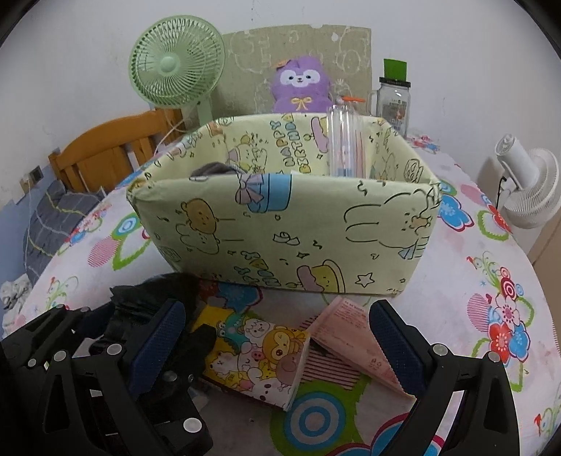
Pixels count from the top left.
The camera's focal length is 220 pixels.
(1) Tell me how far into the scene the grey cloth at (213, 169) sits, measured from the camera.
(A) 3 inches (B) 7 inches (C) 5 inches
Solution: (B) 7 inches
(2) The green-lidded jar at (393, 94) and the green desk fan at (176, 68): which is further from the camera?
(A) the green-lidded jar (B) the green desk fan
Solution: (A) the green-lidded jar
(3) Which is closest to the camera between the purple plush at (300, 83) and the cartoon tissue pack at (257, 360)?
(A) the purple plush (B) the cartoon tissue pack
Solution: (B) the cartoon tissue pack
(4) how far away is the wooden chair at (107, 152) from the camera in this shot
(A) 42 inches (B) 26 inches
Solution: (B) 26 inches
